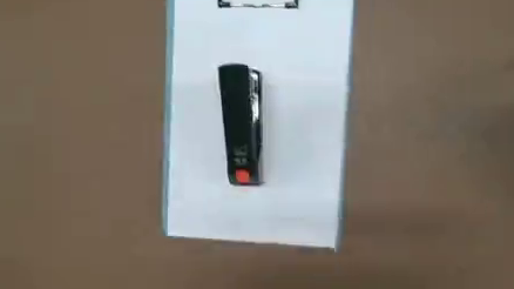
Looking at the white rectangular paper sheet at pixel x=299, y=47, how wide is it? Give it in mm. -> ~216 mm
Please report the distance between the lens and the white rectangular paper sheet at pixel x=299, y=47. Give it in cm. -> ~53.1 cm
